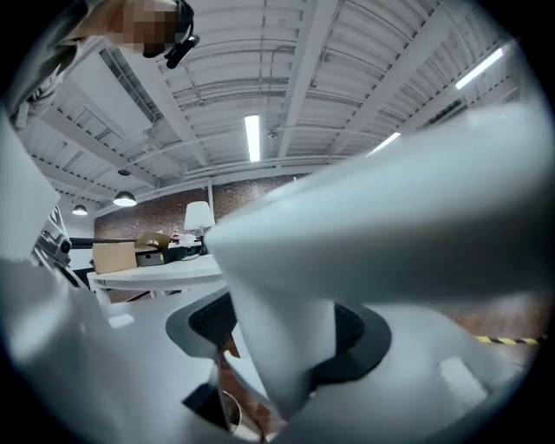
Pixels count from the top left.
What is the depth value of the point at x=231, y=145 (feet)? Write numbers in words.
nine feet
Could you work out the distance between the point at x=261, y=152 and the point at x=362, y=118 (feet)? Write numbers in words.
eight feet
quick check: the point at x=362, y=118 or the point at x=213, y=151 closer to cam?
the point at x=362, y=118
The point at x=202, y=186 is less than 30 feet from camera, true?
yep
